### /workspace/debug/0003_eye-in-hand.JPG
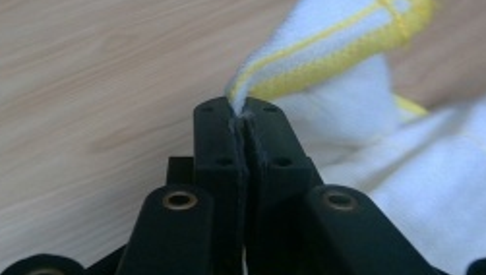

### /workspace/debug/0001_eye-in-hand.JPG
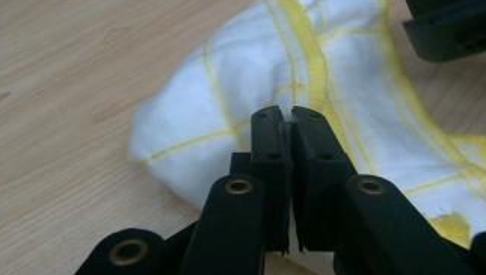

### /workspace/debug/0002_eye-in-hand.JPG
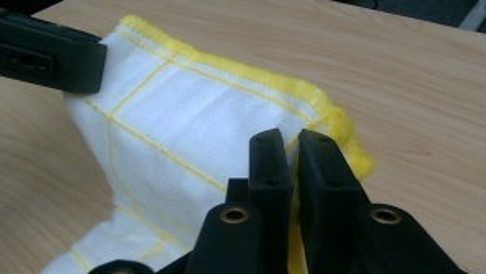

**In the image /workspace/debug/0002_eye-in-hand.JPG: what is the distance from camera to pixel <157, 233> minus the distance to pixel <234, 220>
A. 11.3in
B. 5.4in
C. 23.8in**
B

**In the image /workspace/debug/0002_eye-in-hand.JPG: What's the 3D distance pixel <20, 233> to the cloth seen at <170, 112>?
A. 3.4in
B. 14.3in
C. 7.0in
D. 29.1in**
C

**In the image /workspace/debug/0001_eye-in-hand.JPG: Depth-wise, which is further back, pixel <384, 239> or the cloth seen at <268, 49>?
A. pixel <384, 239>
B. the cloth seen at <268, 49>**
B

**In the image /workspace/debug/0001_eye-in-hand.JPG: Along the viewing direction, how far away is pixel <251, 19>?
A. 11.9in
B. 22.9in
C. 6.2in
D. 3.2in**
C

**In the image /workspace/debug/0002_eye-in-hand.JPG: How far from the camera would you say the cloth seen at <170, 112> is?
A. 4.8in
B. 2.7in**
A

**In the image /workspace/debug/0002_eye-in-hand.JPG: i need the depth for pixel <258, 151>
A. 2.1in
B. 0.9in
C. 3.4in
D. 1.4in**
C

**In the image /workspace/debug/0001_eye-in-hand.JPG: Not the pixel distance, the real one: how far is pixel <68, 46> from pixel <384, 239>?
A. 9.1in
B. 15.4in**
A

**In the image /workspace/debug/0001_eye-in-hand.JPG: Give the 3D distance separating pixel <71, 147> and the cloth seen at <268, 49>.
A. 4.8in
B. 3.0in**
A

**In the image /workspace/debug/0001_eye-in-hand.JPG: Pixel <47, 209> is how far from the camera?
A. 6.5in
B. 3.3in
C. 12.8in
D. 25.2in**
A

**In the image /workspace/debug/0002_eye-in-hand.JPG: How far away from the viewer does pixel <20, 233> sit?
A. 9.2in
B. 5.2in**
A

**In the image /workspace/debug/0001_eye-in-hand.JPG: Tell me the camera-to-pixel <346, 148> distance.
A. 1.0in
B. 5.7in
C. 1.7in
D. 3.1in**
B

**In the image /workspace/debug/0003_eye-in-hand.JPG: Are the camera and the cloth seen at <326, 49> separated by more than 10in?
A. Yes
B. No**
B

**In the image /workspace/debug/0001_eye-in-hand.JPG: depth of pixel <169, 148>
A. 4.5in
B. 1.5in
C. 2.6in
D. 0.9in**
A

